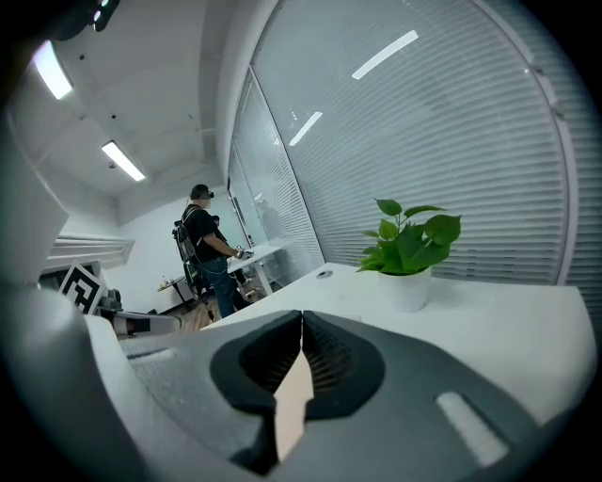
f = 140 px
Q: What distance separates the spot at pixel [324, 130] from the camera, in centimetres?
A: It's roughly 55.2 centimetres from the lens.
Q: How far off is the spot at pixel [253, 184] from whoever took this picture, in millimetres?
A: Close to 1588 millimetres.
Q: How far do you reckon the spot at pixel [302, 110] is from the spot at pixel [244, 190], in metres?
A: About 1.717 metres apart.
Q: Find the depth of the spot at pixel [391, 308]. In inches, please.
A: 10.0 inches.
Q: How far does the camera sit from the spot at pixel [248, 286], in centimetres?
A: 263.6 centimetres, roughly.
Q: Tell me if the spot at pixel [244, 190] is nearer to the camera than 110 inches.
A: yes
